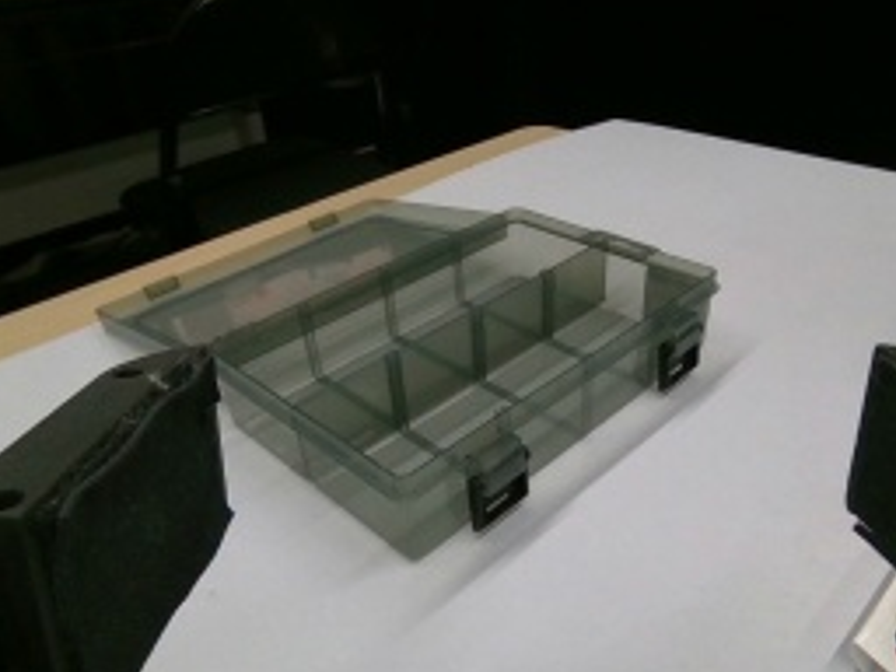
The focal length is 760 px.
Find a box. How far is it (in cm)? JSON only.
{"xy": [435, 337], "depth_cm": 32.5}
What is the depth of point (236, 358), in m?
0.334
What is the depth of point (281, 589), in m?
0.261
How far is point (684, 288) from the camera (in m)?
0.369
